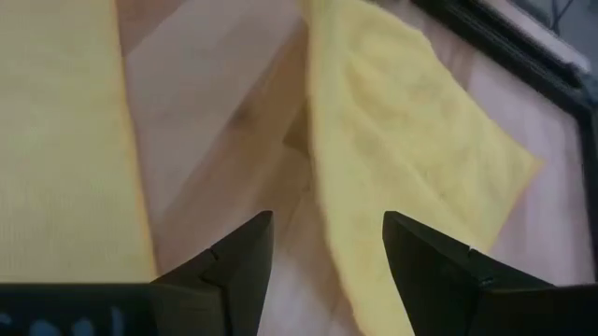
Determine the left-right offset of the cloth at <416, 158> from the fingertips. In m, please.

Right by 0.095 meters

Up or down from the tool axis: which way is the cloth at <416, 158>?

Down

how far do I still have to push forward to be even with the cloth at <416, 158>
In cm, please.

16.8 centimeters

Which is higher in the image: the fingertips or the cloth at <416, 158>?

The cloth at <416, 158>

